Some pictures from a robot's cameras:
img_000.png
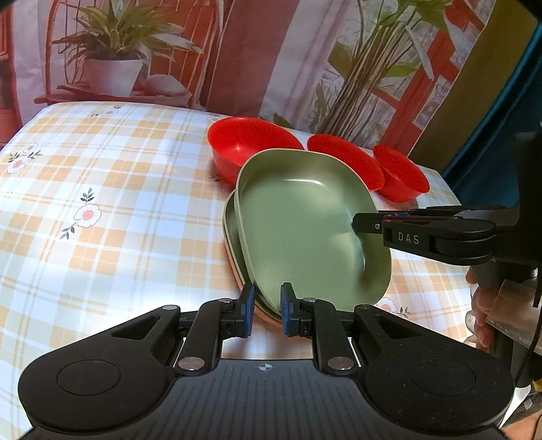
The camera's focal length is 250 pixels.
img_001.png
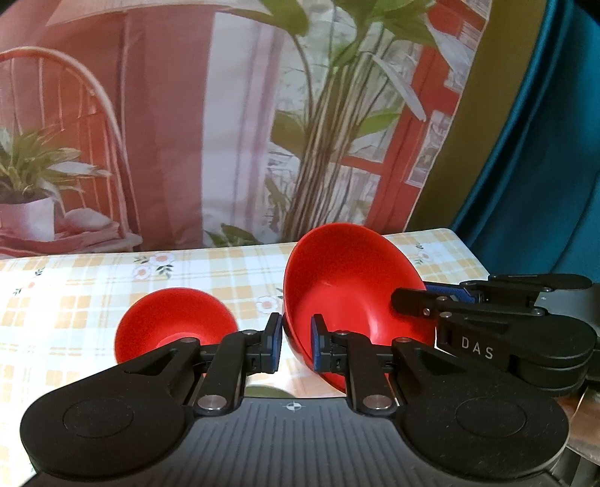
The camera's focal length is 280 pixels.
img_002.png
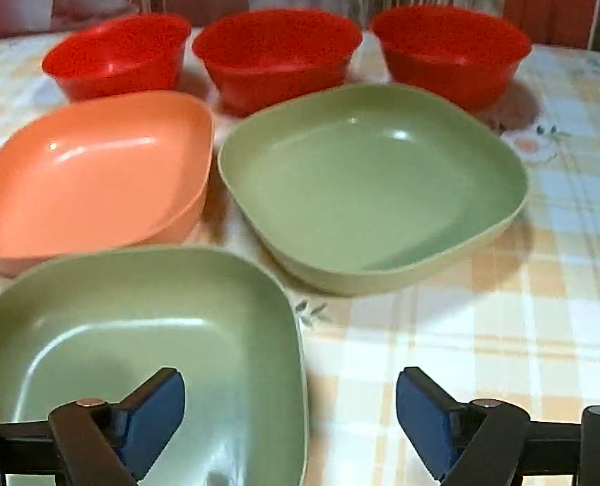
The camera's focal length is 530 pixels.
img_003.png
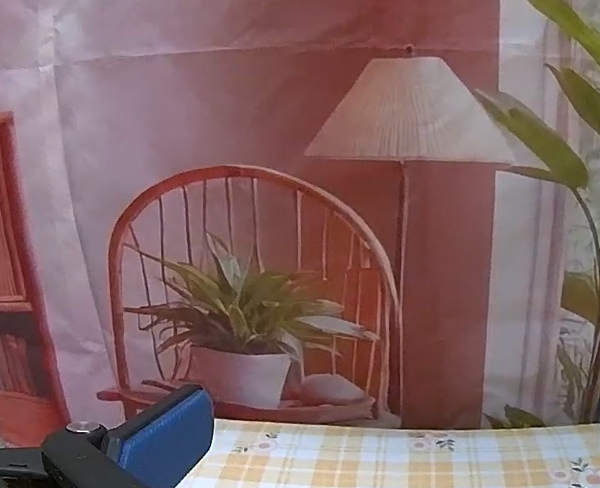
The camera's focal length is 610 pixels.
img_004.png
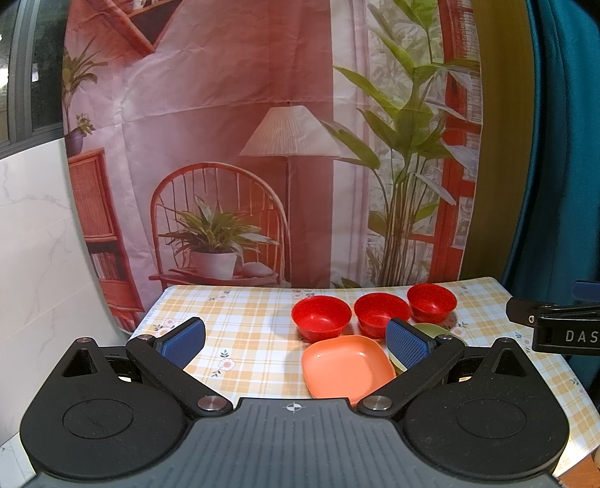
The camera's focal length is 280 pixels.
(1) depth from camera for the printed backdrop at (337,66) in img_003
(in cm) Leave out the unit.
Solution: 62.9
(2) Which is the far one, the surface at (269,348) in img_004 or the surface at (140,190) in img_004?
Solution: surface at (140,190) in img_004
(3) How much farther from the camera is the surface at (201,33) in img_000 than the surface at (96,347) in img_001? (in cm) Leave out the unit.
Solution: 10.5
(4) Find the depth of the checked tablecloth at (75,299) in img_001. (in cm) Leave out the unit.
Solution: 24.9
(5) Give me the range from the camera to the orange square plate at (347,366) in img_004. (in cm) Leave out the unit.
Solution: 42.6
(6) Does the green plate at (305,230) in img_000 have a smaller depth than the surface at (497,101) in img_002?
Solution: yes
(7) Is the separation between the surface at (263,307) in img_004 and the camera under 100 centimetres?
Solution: yes
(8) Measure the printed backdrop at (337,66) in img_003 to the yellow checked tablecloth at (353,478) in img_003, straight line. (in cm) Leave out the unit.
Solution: 43.0
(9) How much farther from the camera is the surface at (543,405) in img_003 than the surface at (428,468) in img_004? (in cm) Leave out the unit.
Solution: 66.1
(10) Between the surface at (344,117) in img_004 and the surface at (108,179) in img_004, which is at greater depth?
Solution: surface at (108,179) in img_004
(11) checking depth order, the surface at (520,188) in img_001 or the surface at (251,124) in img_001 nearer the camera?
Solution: surface at (251,124) in img_001
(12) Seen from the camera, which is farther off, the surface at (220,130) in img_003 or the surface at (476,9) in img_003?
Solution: surface at (220,130) in img_003
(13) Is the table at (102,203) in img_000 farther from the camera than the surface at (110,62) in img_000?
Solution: no
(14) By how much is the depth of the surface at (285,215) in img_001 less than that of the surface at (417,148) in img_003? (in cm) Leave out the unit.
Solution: 20.5
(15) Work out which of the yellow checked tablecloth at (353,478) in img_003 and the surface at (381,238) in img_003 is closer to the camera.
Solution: yellow checked tablecloth at (353,478) in img_003
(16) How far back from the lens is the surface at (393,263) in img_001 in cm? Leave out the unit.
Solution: 20.3
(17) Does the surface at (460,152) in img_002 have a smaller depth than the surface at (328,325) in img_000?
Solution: no
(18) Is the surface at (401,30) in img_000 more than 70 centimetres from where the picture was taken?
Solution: no
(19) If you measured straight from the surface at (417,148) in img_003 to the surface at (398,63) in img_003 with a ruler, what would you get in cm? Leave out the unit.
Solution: 9.5
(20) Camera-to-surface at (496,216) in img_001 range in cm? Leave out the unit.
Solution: 50.4
